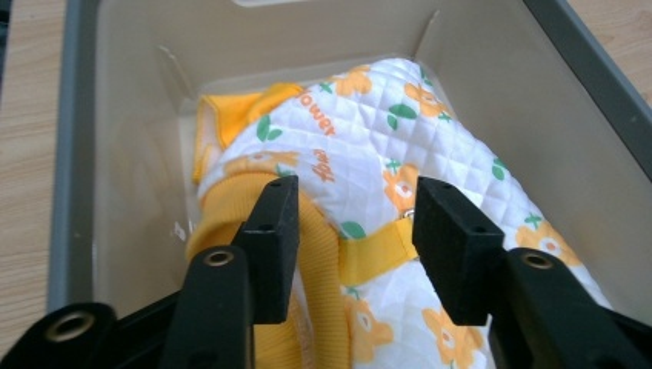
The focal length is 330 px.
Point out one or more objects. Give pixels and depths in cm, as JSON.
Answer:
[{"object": "quilted floral garment", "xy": [385, 154], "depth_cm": 17.2}, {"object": "grey bin", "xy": [76, 154], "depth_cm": 9.9}]

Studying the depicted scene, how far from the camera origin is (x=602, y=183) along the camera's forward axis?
13.4cm

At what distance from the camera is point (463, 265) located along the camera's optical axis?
73 mm

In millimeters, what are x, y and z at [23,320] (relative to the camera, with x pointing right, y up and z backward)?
(-140, -63, -154)

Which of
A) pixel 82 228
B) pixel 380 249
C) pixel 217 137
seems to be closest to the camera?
pixel 82 228

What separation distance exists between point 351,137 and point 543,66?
93 millimetres

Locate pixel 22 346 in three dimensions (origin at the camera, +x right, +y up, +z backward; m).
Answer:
(-0.046, -0.025, -0.051)

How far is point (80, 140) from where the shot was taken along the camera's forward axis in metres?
0.103

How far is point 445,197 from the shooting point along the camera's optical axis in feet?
0.290

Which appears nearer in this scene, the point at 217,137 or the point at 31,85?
the point at 217,137

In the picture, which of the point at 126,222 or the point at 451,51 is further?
the point at 451,51

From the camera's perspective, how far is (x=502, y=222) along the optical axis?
0.152 meters

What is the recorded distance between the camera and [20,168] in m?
0.182

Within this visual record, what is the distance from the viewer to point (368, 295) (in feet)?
0.444

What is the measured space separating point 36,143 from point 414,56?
0.783 feet

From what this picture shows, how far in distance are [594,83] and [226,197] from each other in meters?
0.152

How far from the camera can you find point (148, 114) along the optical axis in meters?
0.165

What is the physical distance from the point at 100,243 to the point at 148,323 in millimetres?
53
